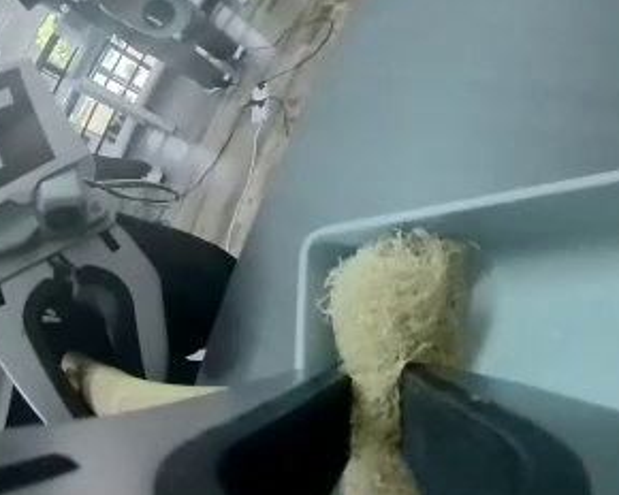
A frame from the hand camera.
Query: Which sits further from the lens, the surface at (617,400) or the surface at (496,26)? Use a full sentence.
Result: Of the surface at (496,26) and the surface at (617,400), the one sitting further away is the surface at (496,26).
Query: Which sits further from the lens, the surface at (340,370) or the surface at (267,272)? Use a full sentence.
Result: Of the surface at (267,272) and the surface at (340,370), the one sitting further away is the surface at (267,272).
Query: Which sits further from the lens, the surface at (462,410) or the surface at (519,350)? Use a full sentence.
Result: Of the surface at (519,350) and the surface at (462,410), the one sitting further away is the surface at (519,350).
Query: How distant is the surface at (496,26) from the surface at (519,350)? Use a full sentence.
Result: Measured point to point, the surface at (519,350) and the surface at (496,26) are 0.154 metres apart.
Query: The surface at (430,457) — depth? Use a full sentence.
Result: In camera coordinates, the surface at (430,457) has a depth of 0.089 metres.
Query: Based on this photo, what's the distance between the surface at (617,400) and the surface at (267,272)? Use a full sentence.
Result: The surface at (617,400) and the surface at (267,272) sit about 0.175 metres from each other.
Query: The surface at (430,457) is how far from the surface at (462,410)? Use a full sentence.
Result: Measured point to point, the surface at (462,410) and the surface at (430,457) are 0.030 metres apart.
